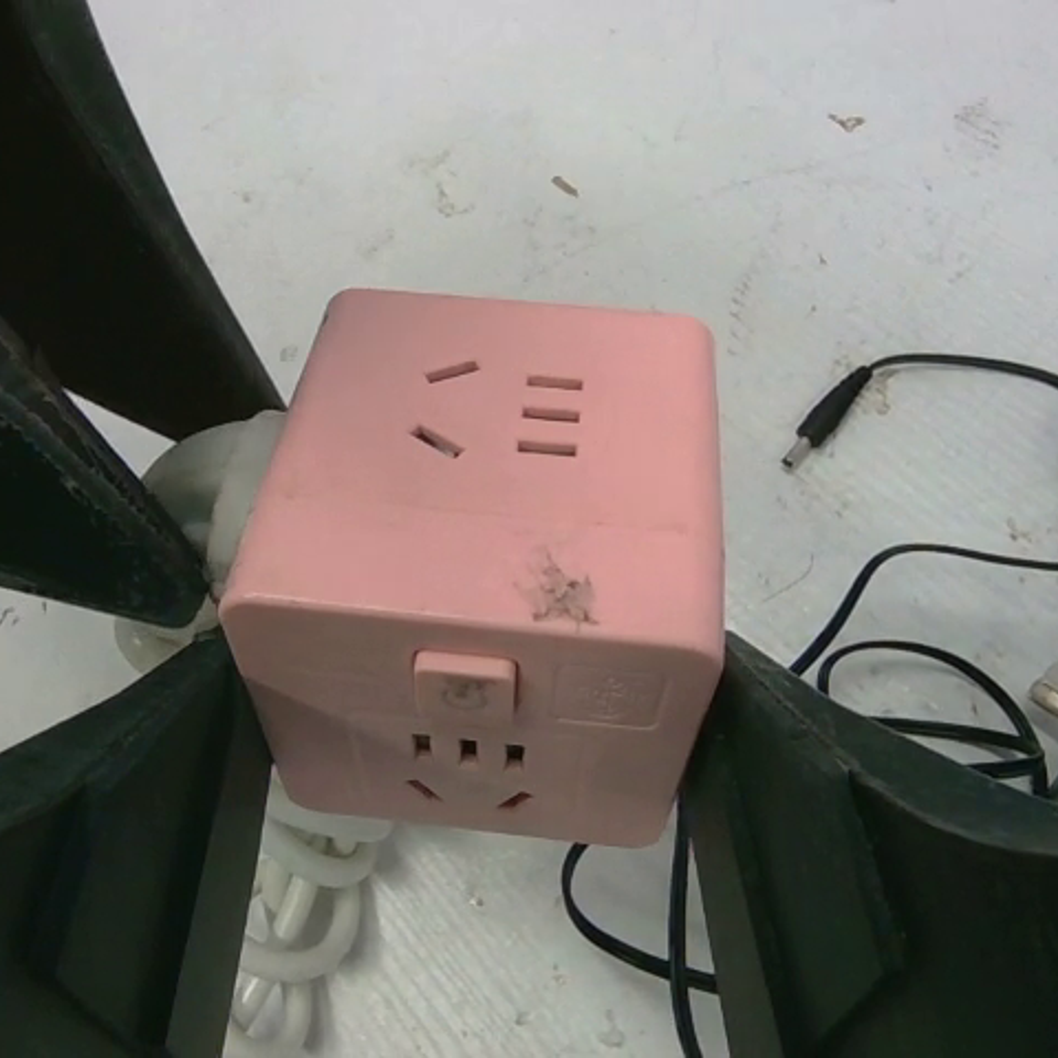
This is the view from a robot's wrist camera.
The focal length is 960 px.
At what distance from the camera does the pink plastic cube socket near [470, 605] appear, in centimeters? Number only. 10.7
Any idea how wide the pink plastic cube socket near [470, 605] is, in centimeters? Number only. 5.6
